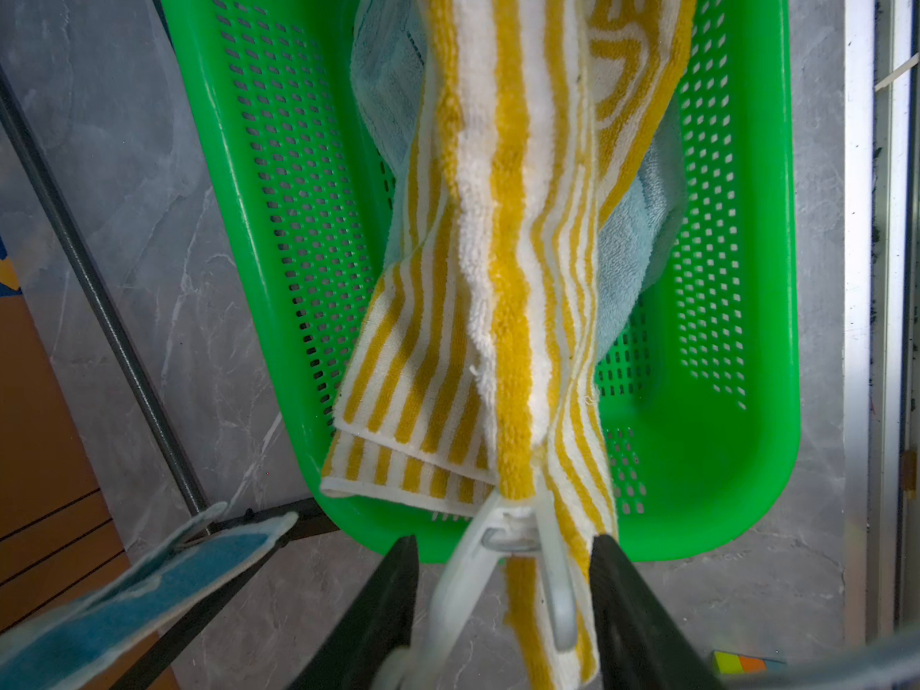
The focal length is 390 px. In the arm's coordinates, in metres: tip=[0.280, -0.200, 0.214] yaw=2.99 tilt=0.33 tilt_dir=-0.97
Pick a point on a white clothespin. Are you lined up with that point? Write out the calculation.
White clothespin: at (505, 538)
Where the gripper would land: (510, 548)
Gap right in the picture ≈ -0.002 m
Gap up in the picture ≈ 0.001 m
Picture right, in the arm's axes = (cos(yaw), sin(yaw)) = (cos(2.99), sin(2.99)) = (-0.989, 0.151)
Picture up, in the arm's axes = (-sin(yaw), cos(yaw)) = (-0.151, -0.989)
Move = gap right × picture right + gap up × picture up = -0.002 × (-0.989, 0.151) + 0.001 × (-0.151, -0.989) = (0.002, -0.001) m
New position = tip + move = (0.280, -0.200) + (0.002, -0.001) = (0.282, -0.201) m
Length of the move = √(0.002² + (-0.001)²) = 0.002 m
Lined up (within 0.02 m)? 0.002 < 0.02, so yes
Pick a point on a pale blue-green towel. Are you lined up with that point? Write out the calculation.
Pale blue-green towel: at (629, 239)
Where the gripper would land: (510, 548)
Gap right in the picture ≈ 0.034 m
Gap up in the picture ≈ 0.072 m
Picture right, in the arm's axes = (cos(yaw), sin(yaw)) = (cos(2.99), sin(2.99)) = (-0.989, 0.151)
Picture up, in the arm's axes = (-sin(yaw), cos(yaw)) = (-0.151, -0.989)
Move = gap right × picture right + gap up × picture up = 0.034 × (-0.989, 0.151) + 0.072 × (-0.151, -0.989) = (-0.044, -0.066) m
New position = tip + move = (0.280, -0.200) + (-0.044, -0.066) = (0.236, -0.266) m
Length of the move = √((-0.044)² + (-0.066)²) = 0.079 m
Lined up (within 0.02 m)? 0.079 ≥ 0.02, so no
